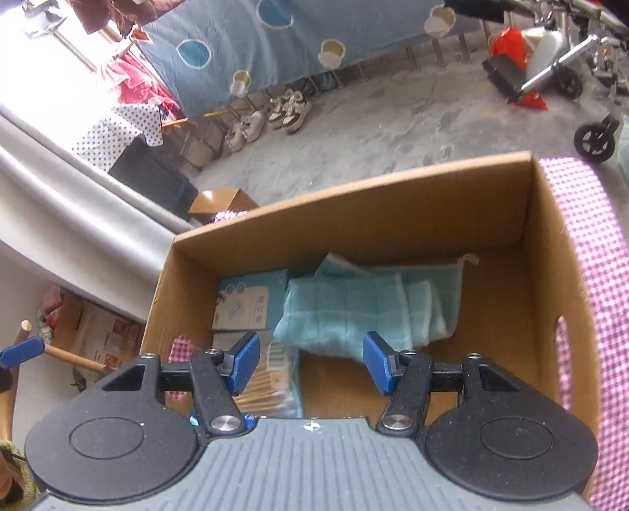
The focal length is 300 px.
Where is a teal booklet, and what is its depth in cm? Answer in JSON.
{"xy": [246, 300], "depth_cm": 34.1}
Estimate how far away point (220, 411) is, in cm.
6.3
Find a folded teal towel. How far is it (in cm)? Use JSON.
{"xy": [354, 307], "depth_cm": 26.1}
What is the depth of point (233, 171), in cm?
152.1
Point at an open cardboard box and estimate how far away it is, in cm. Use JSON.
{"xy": [354, 212], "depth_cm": 22.9}
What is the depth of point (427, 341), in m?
0.228
